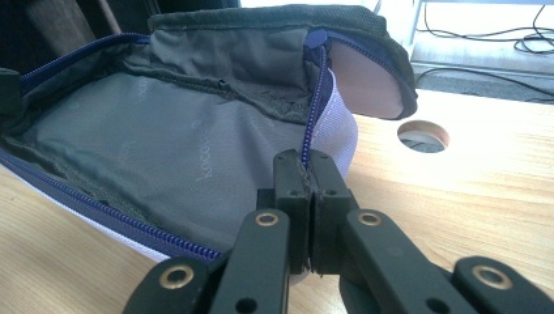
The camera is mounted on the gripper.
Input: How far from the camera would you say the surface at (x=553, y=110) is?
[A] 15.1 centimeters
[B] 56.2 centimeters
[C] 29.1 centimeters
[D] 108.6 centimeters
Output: C
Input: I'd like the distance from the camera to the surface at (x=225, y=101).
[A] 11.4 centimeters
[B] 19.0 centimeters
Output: B
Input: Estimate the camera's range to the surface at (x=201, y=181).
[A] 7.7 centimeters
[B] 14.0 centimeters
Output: B
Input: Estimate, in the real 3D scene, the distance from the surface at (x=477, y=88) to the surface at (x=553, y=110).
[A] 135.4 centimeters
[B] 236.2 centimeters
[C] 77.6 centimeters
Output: A
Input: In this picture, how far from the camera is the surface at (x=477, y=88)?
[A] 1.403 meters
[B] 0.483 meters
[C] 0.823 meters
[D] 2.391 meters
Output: A
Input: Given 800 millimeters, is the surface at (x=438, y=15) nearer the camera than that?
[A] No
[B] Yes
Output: A
